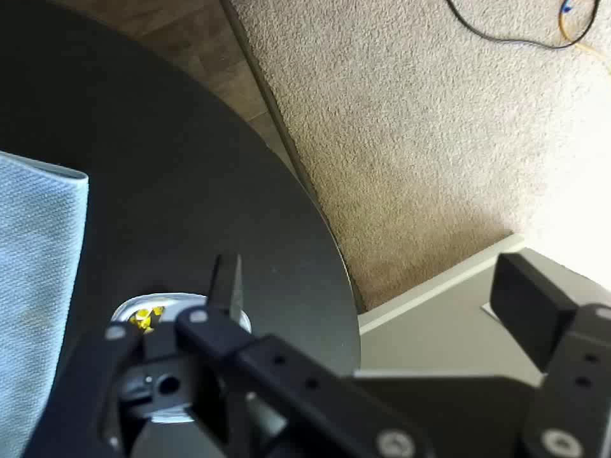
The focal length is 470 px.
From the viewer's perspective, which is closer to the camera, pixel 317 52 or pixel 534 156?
pixel 317 52

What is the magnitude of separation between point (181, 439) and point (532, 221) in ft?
4.169

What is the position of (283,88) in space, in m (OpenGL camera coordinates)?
(-0.056, 0.354, -1.177)

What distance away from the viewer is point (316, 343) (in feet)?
2.122

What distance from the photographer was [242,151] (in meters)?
0.528

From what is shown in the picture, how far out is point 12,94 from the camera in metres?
0.455

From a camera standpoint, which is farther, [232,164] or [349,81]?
[349,81]

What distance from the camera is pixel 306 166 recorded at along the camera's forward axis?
1.260m

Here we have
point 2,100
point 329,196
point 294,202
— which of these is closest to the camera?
point 2,100

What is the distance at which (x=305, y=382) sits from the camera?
8.6 centimetres

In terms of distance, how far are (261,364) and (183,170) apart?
0.460 metres

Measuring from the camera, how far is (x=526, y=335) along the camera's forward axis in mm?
142

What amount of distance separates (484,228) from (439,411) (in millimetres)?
1471

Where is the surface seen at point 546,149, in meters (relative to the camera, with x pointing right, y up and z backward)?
(0.709, 0.236, -1.417)

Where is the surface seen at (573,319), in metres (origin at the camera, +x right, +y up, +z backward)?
(0.067, -0.023, -0.121)

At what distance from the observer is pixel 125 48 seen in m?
0.467

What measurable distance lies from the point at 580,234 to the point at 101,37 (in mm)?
1562

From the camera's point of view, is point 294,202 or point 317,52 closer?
point 294,202

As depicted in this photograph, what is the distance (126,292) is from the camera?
0.552 metres

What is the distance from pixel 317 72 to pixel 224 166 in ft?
2.435

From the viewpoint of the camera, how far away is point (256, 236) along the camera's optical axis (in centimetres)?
57.0

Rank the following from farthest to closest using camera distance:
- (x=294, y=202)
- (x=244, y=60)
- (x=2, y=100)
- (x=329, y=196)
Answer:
1. (x=329, y=196)
2. (x=244, y=60)
3. (x=294, y=202)
4. (x=2, y=100)

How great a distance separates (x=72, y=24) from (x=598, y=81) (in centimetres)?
142.8
